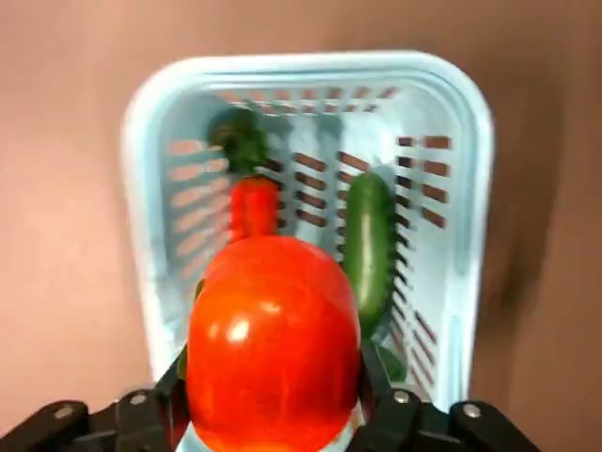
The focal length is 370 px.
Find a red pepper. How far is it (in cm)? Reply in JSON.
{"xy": [252, 206], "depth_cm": 31.9}
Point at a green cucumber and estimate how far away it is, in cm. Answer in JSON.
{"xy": [368, 245], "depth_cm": 32.5}
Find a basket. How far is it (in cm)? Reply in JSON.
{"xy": [141, 187], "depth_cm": 20.6}
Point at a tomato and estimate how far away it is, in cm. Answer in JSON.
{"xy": [273, 344], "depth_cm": 11.5}
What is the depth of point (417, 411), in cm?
9.9
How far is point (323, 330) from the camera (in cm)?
12.0
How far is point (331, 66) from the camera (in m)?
0.188
